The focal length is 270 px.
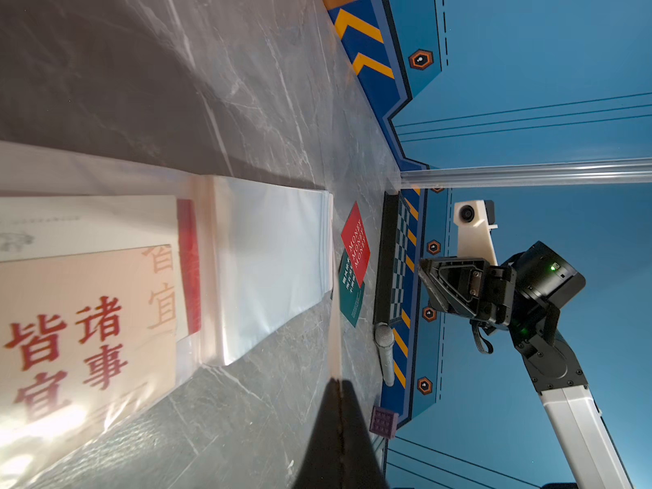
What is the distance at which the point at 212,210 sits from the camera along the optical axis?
0.701 ft

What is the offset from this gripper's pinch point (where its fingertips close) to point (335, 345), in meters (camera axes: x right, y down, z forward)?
(0.012, 0.114, 0.378)

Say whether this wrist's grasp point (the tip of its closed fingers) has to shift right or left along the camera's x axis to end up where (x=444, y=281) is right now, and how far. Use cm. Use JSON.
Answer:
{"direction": "right", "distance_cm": 12.7}

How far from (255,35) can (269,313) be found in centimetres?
25.6

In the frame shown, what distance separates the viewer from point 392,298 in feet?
2.160

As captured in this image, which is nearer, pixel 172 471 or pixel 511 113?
pixel 172 471

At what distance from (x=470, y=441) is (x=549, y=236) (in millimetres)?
564

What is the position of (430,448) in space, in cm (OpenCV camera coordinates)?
(29.7, 53.4, 75.7)

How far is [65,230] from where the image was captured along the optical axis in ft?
0.443

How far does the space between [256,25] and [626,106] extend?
0.697m

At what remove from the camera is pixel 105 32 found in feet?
0.543

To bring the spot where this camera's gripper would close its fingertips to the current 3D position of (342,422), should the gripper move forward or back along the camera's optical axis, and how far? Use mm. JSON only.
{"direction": "back", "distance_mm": 22}

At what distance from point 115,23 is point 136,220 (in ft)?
0.370

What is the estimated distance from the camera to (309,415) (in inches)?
16.01

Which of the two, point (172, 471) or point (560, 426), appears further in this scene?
point (560, 426)

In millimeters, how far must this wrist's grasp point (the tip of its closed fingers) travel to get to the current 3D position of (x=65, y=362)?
135

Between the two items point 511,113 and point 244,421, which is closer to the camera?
point 244,421

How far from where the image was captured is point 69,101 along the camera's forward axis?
0.154 meters

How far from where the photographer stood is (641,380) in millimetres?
589

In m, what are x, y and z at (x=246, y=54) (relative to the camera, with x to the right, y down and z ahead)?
(-0.074, -0.169, 0.262)

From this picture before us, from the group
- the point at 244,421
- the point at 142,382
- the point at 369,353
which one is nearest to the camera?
the point at 142,382

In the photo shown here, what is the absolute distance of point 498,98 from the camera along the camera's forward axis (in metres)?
0.537

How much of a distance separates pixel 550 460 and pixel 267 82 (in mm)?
952

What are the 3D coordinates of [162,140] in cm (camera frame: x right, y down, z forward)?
(-11.4, -6.8, 19.8)

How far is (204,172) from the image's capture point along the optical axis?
22.9 centimetres

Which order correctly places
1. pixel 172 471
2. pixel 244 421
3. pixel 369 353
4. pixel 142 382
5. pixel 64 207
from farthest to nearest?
pixel 369 353, pixel 244 421, pixel 172 471, pixel 142 382, pixel 64 207

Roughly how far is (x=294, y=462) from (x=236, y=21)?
479mm
